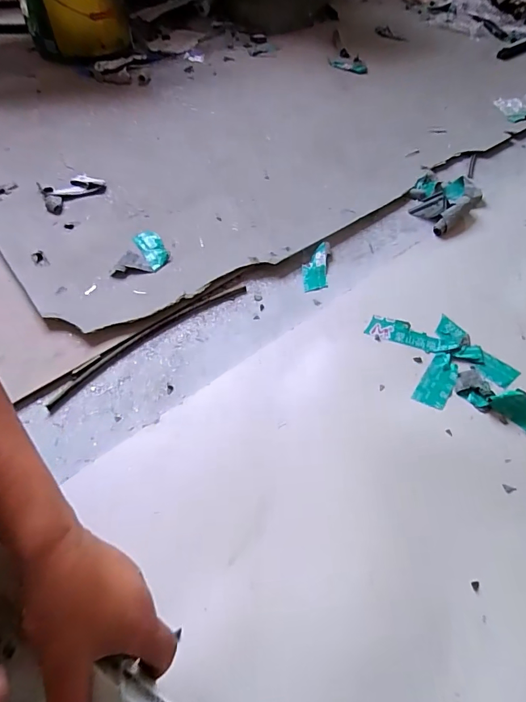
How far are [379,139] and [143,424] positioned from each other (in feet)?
2.66

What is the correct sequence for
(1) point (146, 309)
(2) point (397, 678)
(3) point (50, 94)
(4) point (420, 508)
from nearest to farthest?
1. (2) point (397, 678)
2. (4) point (420, 508)
3. (1) point (146, 309)
4. (3) point (50, 94)

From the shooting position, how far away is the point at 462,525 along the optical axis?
46.4cm

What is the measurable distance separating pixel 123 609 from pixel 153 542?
5.93 inches

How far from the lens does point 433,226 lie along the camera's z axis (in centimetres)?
74.3

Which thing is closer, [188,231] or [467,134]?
[188,231]

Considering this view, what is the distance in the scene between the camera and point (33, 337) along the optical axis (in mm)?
630

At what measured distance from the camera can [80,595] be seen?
308 mm

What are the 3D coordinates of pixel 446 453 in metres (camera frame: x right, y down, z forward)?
(0.224, 0.122, 0.508)

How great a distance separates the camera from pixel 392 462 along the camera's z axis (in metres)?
0.51

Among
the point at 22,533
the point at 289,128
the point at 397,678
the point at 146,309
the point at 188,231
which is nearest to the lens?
the point at 22,533

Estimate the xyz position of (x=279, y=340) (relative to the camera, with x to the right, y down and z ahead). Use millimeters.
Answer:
(26, -18, 613)

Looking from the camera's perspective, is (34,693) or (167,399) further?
(167,399)

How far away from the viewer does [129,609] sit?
1.074 ft

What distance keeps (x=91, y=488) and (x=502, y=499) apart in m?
0.46

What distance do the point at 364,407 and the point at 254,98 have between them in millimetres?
944

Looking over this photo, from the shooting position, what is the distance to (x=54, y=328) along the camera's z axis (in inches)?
24.72

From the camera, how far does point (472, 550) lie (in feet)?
1.48

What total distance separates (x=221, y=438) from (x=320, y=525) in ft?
0.50

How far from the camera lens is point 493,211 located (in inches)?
31.37

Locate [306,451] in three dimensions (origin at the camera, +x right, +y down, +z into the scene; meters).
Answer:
(0.055, 0.118, 0.524)

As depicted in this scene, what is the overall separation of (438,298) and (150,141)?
2.418ft

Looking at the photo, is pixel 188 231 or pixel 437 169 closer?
pixel 188 231
